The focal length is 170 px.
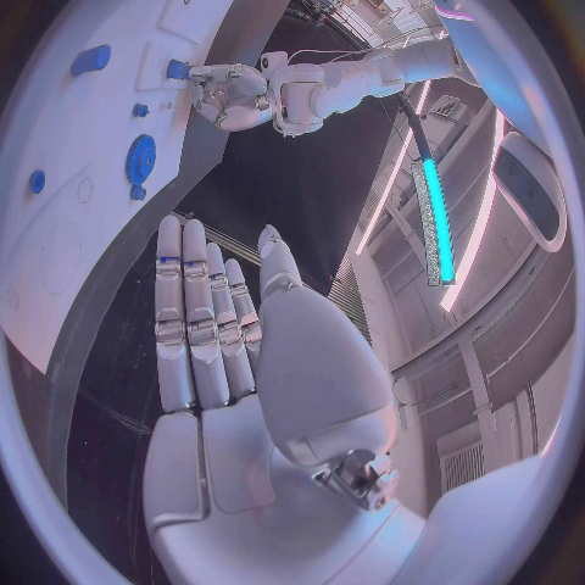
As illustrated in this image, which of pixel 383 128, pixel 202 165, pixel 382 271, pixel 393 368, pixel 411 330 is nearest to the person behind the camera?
pixel 202 165

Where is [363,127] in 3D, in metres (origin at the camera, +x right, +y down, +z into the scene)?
(0.620, -1.068, 0.990)

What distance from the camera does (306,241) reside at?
52.53 inches

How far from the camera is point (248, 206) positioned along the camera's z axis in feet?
3.623

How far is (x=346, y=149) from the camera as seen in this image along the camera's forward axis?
1.057 m

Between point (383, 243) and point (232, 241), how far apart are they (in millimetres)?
2946

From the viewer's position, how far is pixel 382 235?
2862 mm

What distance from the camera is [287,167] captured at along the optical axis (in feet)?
3.444

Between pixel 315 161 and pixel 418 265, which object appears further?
pixel 418 265

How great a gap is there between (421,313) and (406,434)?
1.568m

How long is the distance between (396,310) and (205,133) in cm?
317.1

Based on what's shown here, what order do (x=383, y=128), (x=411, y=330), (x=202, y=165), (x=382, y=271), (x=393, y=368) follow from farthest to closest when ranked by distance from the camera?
(x=382, y=271), (x=411, y=330), (x=393, y=368), (x=383, y=128), (x=202, y=165)

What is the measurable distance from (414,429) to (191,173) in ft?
9.613

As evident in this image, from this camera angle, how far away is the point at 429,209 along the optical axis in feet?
1.402

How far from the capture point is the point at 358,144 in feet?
3.450

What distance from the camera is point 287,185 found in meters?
1.109

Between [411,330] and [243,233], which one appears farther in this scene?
[411,330]

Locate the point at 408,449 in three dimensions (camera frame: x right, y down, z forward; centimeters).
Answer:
(149.1, 153.6, 133.1)

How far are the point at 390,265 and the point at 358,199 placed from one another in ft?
6.503

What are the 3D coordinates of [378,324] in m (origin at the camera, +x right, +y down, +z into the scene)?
(1.233, 0.349, 2.010)

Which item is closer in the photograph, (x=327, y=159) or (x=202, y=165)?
(x=202, y=165)

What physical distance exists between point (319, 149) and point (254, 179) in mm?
518

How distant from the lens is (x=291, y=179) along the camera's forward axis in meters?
1.095
